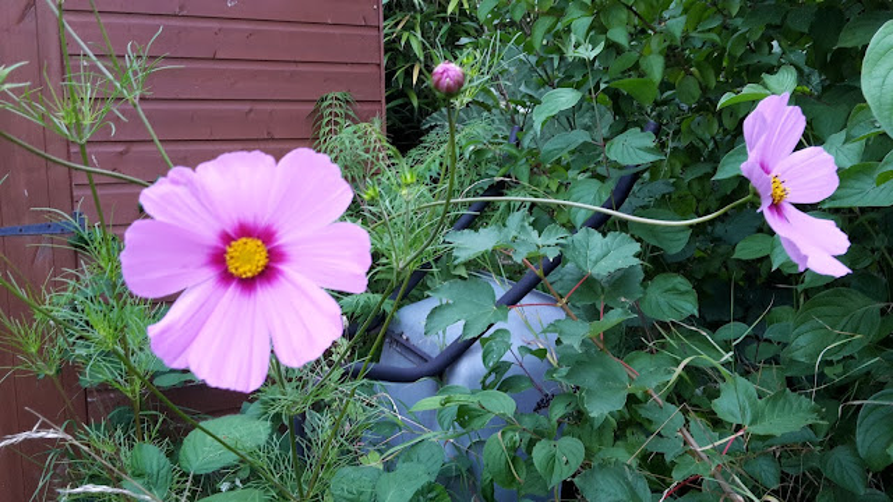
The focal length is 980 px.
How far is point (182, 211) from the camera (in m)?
0.296
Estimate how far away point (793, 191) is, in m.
0.375
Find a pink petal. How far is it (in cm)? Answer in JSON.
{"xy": [233, 343], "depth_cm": 30.1}
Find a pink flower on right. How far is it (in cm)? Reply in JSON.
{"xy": [793, 186], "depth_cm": 37.6}
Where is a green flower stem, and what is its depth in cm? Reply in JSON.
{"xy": [596, 209], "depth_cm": 34.5}
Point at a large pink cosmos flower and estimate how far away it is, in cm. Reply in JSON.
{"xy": [247, 262], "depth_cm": 31.2}
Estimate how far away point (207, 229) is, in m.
0.303
